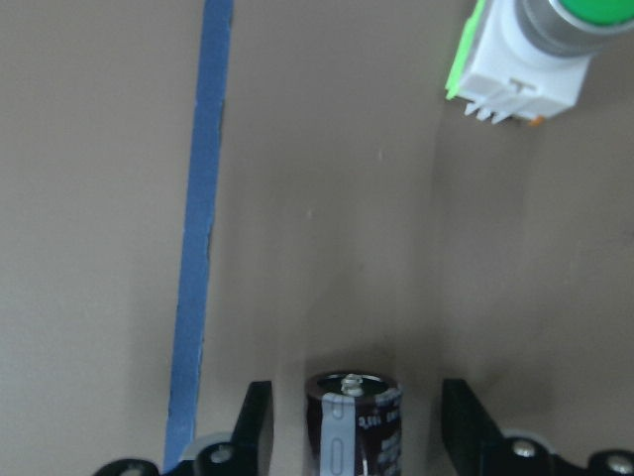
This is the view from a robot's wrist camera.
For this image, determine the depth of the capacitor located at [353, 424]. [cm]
Around 13 cm.
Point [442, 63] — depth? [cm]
Around 16 cm.
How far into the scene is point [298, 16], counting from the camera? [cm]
Around 16 cm.
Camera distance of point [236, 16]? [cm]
Around 16 cm.
